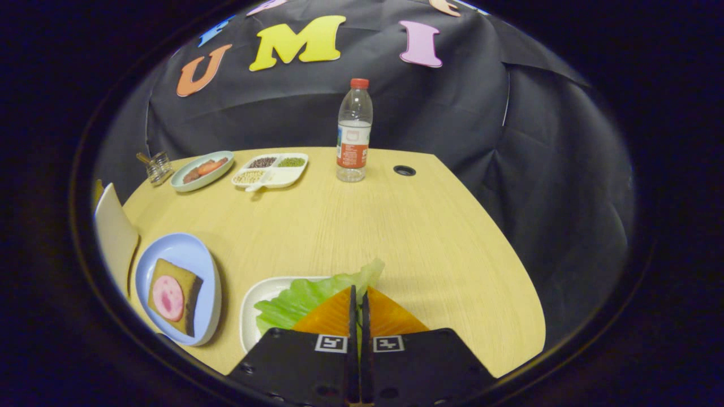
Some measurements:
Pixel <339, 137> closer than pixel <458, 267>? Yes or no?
No

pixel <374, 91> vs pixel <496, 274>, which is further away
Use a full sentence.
Looking at pixel <374, 91> and pixel <496, 274>, the one further back is pixel <374, 91>.

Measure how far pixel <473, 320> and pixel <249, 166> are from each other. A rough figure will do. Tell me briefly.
Straight-line distance, pixel <473, 320> to pixel <249, 166>: 57 cm.

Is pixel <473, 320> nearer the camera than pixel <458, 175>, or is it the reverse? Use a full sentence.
In the depth comparison of pixel <473, 320> and pixel <458, 175>, the closer one is pixel <473, 320>.

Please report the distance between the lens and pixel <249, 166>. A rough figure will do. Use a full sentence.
The depth of pixel <249, 166> is 38 cm.

